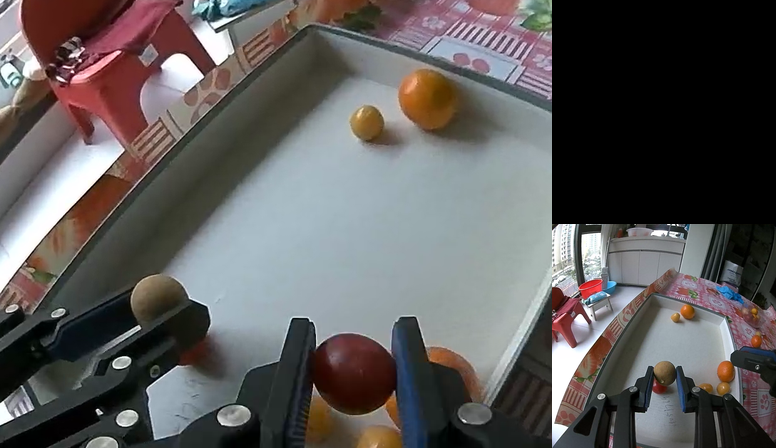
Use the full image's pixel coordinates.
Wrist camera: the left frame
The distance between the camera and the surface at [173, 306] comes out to 168 mm.
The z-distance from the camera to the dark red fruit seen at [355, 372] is 108 mm.
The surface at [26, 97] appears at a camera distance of 1216 mm.
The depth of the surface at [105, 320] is 175 mm.
